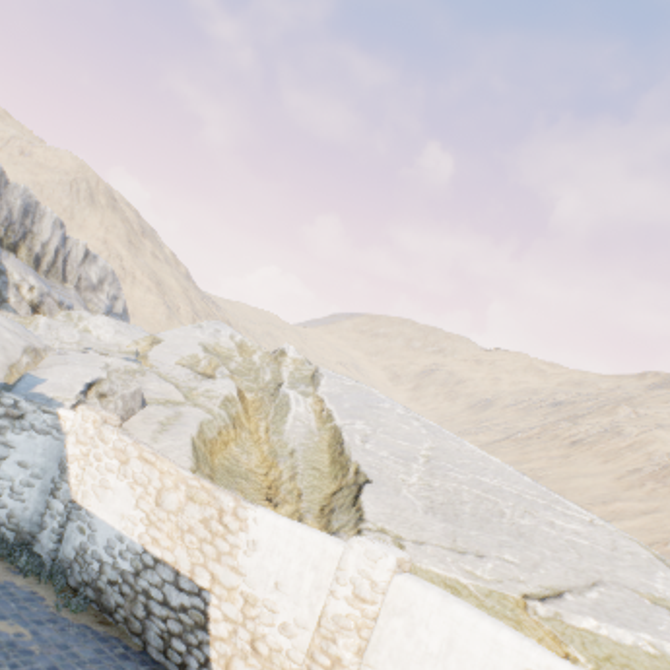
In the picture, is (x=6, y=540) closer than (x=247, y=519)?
No

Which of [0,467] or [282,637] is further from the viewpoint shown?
[0,467]

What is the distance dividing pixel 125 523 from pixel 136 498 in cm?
51

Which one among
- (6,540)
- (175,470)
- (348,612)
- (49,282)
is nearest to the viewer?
(348,612)

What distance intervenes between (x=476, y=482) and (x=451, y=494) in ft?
2.76

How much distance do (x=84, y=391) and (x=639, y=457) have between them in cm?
6901

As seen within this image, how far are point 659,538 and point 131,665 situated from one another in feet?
162

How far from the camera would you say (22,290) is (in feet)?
92.4

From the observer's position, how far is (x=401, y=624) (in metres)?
7.26

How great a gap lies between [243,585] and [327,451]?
637 cm

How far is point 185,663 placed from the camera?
8656 mm

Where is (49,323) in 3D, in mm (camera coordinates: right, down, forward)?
(-11294, -403, 23633)

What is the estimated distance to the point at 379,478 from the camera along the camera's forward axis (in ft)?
42.4

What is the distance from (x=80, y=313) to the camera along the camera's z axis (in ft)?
85.8

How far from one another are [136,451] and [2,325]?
8364 mm

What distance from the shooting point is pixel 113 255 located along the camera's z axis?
73.8 meters

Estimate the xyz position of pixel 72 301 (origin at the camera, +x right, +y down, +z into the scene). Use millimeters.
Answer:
(-13876, -1631, 31916)

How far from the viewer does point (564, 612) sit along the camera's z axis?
925cm

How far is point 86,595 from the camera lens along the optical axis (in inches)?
398

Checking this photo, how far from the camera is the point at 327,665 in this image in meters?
7.41

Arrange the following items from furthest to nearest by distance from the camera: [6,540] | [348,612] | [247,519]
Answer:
[6,540] → [247,519] → [348,612]

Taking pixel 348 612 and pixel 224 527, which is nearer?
pixel 348 612

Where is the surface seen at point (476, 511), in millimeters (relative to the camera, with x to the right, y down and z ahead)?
(2669, 3458, 11971)
